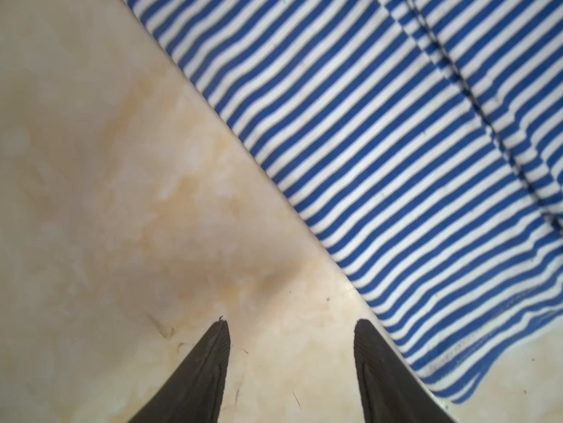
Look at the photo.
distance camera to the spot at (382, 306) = 142 millimeters
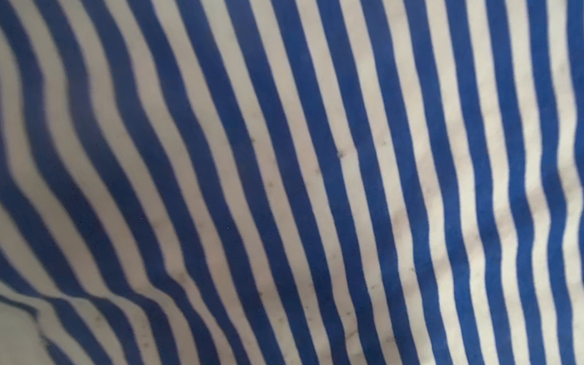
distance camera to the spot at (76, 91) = 95 millimeters
